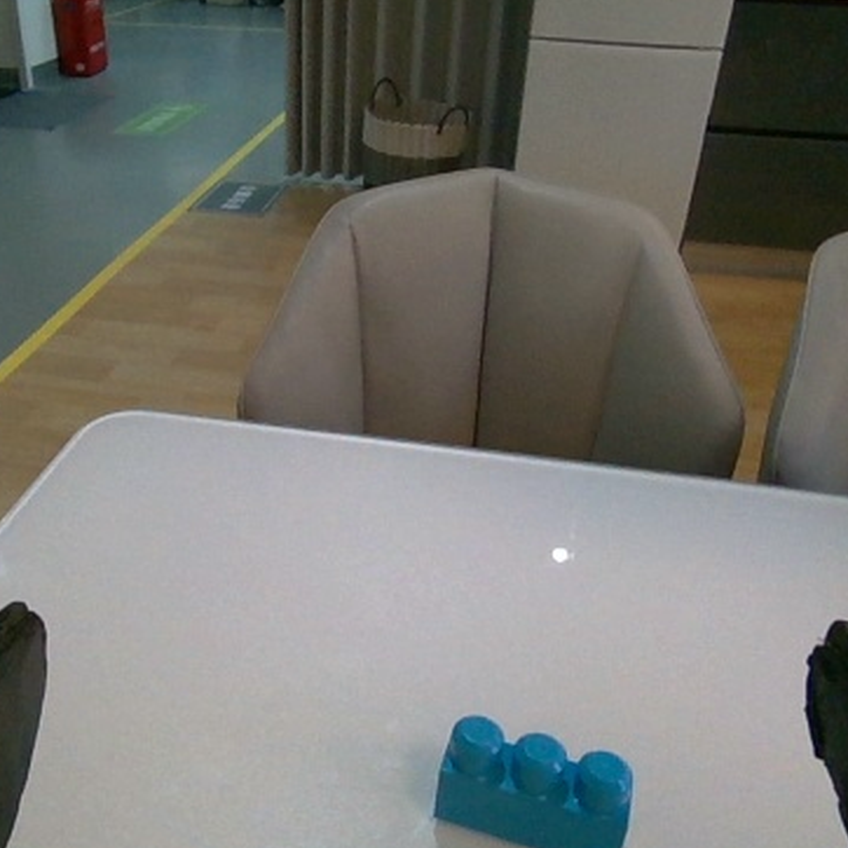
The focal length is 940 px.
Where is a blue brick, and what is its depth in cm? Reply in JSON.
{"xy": [509, 790], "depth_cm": 45.7}
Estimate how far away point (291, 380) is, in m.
0.872
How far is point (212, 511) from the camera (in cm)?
74.6
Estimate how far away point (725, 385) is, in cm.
81.8
